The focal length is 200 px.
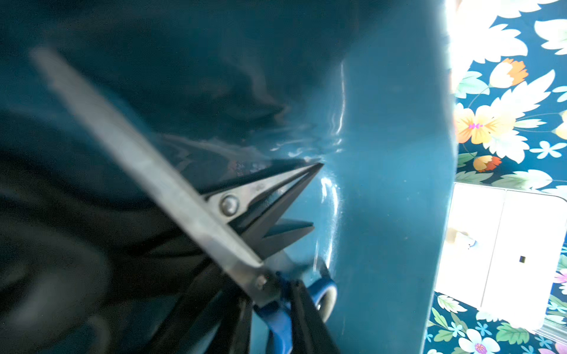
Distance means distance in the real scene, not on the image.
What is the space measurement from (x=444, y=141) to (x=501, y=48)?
1.054 ft

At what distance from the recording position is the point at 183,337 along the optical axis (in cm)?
7.0

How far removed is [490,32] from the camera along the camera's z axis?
0.261 metres

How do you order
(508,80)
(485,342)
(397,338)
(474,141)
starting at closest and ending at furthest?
(397,338)
(508,80)
(474,141)
(485,342)

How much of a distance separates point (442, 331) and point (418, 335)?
0.801 metres

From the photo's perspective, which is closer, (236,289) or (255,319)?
(236,289)

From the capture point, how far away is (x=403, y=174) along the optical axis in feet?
0.351

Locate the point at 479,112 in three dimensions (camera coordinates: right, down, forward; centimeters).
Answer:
(33.6, -10.1, 32.4)

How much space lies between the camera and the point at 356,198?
12.6cm

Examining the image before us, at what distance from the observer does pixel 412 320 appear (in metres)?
0.115

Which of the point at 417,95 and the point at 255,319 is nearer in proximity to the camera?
the point at 417,95

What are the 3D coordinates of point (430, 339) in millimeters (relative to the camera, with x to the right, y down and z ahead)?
(508, 492, 641)

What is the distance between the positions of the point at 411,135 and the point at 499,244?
34.1cm

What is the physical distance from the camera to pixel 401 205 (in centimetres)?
11.4

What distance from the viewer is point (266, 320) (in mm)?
88

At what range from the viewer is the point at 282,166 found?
9.2 centimetres

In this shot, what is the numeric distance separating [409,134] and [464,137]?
39.3 cm
